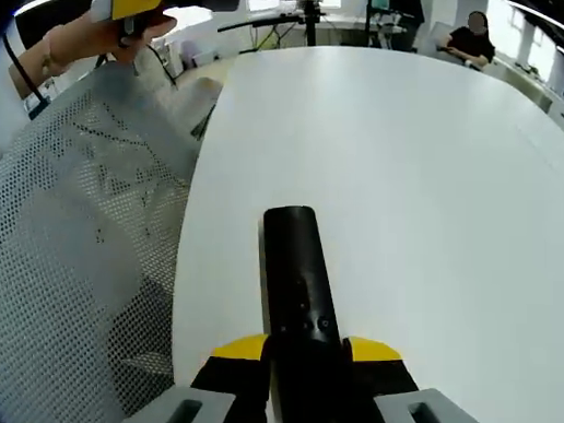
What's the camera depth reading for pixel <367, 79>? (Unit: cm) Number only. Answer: 35.5
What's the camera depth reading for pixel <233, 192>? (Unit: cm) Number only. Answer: 20.0
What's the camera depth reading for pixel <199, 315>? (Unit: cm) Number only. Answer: 13.5
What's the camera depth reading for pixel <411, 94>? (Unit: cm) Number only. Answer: 31.3
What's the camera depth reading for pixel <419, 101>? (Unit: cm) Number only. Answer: 29.7
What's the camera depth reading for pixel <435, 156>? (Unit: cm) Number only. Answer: 20.8
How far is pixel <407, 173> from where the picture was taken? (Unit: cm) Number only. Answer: 19.5
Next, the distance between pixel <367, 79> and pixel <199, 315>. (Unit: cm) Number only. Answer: 43.6
